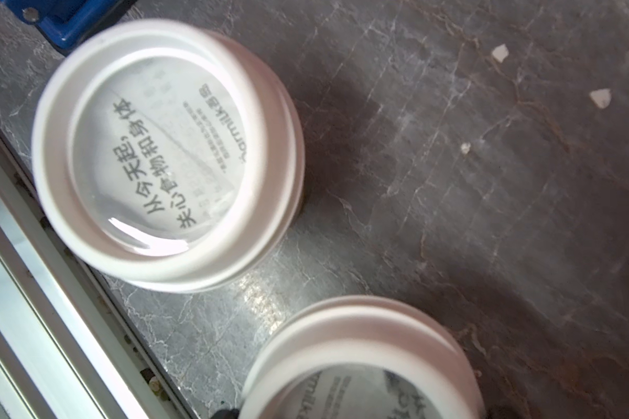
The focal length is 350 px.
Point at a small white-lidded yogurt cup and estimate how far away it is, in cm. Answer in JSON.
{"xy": [171, 153], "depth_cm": 10.6}
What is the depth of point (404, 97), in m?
0.165
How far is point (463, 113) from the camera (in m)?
0.163
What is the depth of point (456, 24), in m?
0.164
